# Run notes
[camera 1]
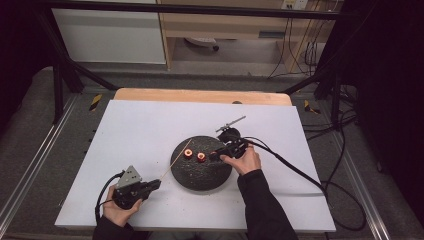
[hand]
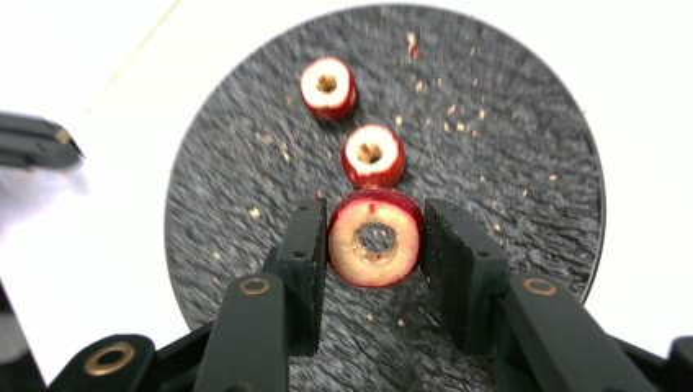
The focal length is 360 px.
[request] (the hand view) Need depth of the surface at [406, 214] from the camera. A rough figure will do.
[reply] about 0.10 m
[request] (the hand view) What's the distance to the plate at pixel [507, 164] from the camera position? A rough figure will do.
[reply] about 0.16 m
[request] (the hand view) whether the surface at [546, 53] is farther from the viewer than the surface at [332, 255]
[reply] yes
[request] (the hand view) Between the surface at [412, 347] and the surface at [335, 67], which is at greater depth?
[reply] the surface at [335, 67]
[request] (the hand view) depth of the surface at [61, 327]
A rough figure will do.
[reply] about 0.22 m
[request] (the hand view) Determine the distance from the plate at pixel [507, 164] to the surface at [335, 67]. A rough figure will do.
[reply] about 0.10 m
